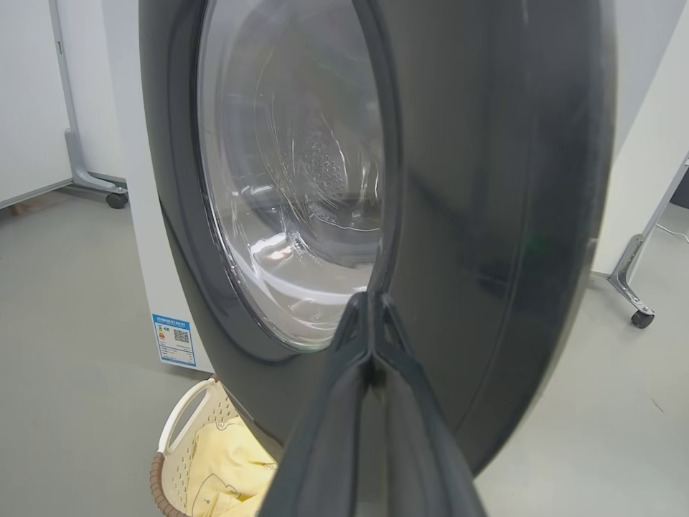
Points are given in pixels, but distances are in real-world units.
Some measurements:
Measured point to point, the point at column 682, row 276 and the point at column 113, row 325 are 193.1 cm apart.
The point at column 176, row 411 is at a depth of 42.3 cm.
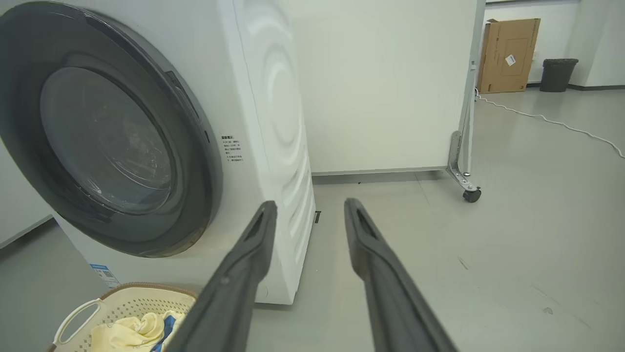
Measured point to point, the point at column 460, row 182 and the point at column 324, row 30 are 75.3 cm apart.
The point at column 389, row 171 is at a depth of 107.2 cm.
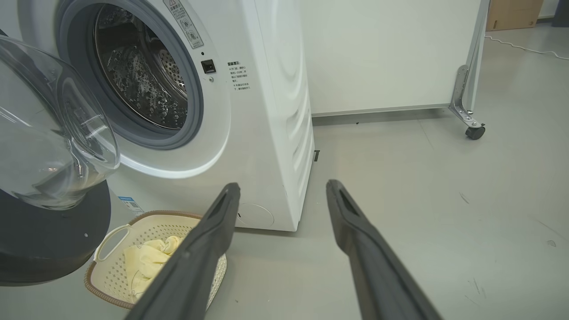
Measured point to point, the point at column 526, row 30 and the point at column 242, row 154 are 292.6 cm apart.
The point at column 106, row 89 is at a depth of 49.1 cm.
